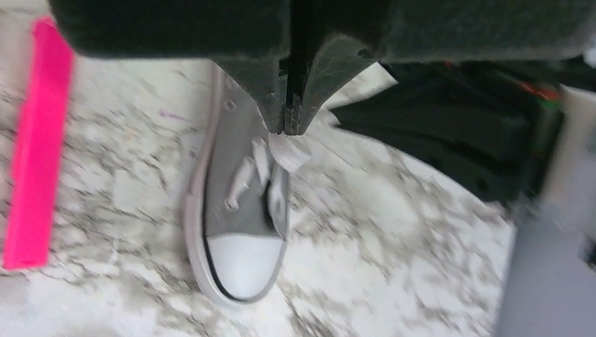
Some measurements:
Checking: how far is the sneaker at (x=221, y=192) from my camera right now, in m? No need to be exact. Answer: ~0.27 meters
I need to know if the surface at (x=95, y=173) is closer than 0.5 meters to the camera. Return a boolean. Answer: true
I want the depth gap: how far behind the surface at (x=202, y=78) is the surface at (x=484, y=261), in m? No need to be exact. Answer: ~0.25 meters
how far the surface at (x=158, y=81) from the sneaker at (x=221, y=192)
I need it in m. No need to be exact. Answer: ~0.10 meters
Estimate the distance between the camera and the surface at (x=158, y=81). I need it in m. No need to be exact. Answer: ~0.29 meters
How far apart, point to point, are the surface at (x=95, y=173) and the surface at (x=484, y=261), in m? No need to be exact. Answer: ~0.53 meters
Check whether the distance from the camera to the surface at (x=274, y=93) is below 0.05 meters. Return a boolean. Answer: false
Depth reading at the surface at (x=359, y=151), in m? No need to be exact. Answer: ~0.42 meters
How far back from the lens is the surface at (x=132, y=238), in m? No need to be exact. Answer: ~0.27 meters
